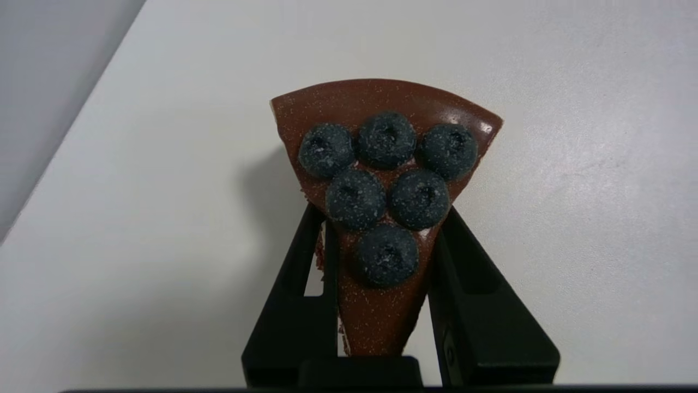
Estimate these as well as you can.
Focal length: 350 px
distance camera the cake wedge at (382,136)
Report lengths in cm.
~8.7 centimeters.
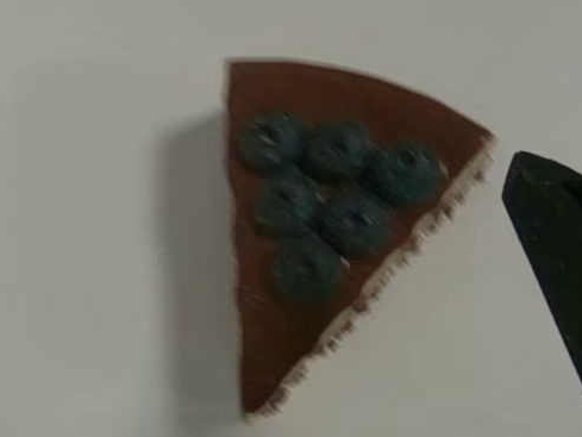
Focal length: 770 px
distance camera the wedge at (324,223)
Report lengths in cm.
~19.1 centimeters.
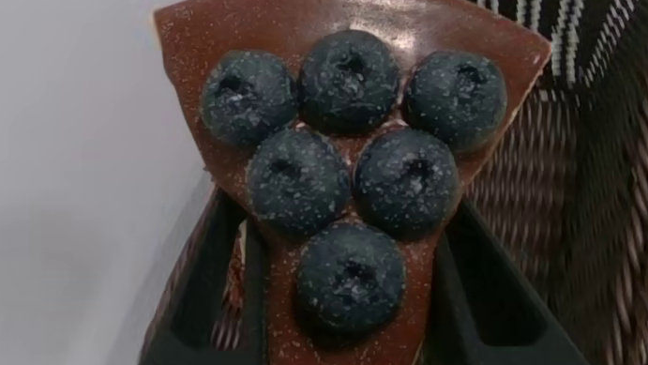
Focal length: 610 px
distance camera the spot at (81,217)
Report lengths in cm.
~35.7 centimeters.
